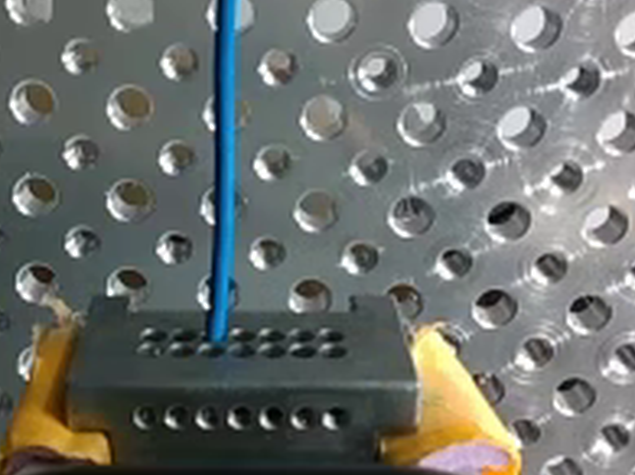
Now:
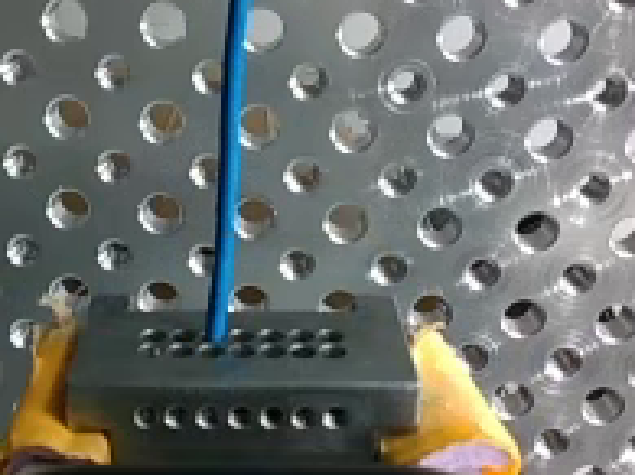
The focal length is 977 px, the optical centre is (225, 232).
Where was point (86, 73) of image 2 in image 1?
[52, 57]
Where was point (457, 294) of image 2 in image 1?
[428, 284]
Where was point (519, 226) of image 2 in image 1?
[491, 215]
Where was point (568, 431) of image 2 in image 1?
[539, 421]
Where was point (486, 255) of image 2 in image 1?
[458, 244]
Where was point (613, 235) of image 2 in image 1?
[585, 225]
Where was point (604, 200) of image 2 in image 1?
[575, 189]
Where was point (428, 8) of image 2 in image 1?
out of view
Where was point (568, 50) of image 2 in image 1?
[541, 37]
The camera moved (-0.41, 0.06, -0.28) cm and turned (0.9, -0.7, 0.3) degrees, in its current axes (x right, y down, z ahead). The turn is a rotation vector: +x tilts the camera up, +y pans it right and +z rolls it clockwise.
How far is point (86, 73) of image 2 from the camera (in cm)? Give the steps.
Match in image 1: (52, 57)
Lens distortion: small
Corrected for the turn = (52, 57) rotated by (-0.9, 0.7, -0.3) degrees = (64, 74)
Shift in x = 64 - 86 = -22 px
Pixels from centre = 64 - 225 = -161 px
Depth = (focal length · move right - pixels from centre · move ahead) / shift = (977 · (-0.41) - (-161) · (-0.28)) / (-22) = (-400.57 - 45.08) / (-22) = -445.65 / (-22) = 20.3 cm
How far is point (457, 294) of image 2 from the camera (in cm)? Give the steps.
Match in image 1: (428, 284)
Lens distortion: small
Corrected for the turn = (428, 284) rotated by (-0.9, 0.7, -0.3) degrees = (441, 298)
Shift in x = 441 - 457 = -16 px
Pixels from centre = 441 - 225 = 216 px
Depth = (focal length · move right - pixels from centre · move ahead) / shift = (977 · (-0.41) - 216 · (-0.28)) / (-16) = (-400.57 - (-60.48)) / (-16) = -340.09 / (-16) = 21.3 cm
